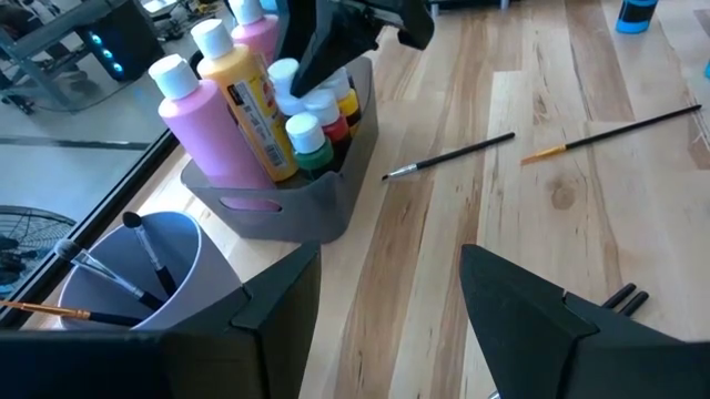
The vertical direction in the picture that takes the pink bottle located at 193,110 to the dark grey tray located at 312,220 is down.
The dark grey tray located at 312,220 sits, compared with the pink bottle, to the right in the photo.
